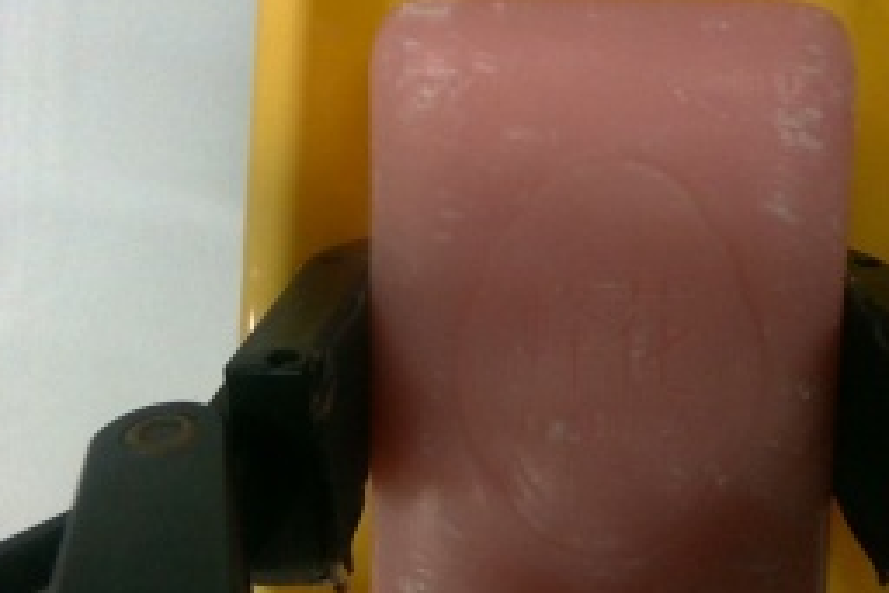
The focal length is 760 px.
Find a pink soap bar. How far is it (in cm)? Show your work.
Position in the image: (605, 317)
Opposite edges: (373, 338), (838, 338)
Apparent size = 838 − 373 = 465 px
True size ≈ 4.5 cm
Depth = focal length × true size / apparent size = 760 × 4.5 / 465 = 7.4 cm
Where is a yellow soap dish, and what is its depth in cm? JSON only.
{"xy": [303, 109], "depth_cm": 9.1}
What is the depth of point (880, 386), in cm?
7.0
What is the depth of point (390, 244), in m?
0.071
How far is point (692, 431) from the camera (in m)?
0.070
